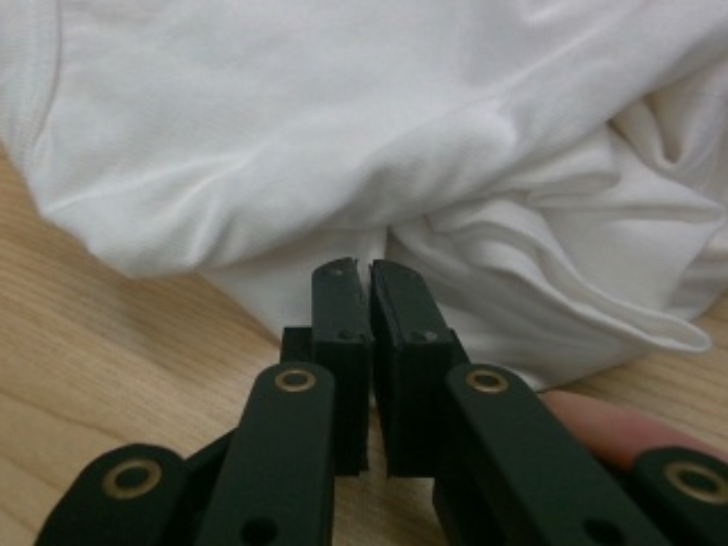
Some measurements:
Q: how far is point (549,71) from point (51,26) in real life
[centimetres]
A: Around 9.2 centimetres, point to point.
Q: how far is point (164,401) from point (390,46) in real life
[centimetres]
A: Around 8.7 centimetres, point to point.
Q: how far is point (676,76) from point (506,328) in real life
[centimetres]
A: Around 5.0 centimetres, point to point.
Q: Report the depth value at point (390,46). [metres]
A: Somewhere near 0.094 metres.
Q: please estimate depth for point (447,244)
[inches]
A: That's 3.6 inches.
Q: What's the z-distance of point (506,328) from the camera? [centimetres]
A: The depth is 9.3 centimetres.
